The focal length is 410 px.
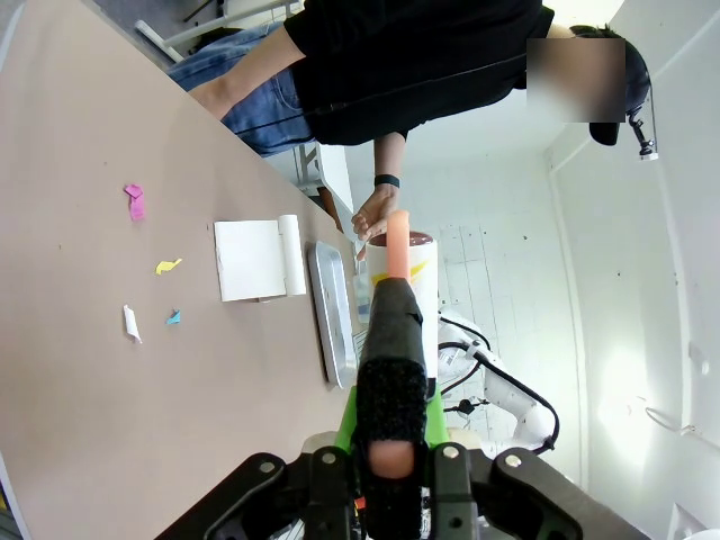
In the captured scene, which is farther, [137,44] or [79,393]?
[137,44]

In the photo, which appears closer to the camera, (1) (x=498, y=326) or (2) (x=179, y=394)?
(2) (x=179, y=394)

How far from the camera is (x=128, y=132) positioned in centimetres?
33.3

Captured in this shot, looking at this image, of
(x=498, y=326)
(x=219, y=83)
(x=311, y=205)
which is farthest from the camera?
(x=498, y=326)

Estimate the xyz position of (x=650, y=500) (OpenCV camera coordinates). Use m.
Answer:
(2.137, 1.648, 2.143)

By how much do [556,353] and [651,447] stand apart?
5.621 ft

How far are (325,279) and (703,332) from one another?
6.918 feet

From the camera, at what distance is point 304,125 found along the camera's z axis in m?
0.779

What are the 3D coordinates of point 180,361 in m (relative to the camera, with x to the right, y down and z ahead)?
(-0.182, 0.086, 0.380)

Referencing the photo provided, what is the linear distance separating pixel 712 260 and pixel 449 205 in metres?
2.910

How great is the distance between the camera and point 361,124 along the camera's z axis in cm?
78.2

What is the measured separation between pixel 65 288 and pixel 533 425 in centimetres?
116.6

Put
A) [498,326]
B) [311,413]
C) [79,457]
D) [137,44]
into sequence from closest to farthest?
[79,457]
[311,413]
[137,44]
[498,326]

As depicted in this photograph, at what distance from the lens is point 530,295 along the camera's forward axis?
4.010 m

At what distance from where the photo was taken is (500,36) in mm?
632

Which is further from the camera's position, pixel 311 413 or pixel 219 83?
pixel 311 413

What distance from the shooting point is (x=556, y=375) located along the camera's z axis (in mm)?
3877

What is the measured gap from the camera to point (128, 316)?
0.310 metres

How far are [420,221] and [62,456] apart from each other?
4246mm

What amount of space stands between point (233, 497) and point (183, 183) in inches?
16.78

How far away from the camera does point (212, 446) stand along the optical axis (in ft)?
1.319

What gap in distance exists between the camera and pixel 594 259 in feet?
10.496

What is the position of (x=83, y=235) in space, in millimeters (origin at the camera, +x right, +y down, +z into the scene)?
(-215, -32, 266)
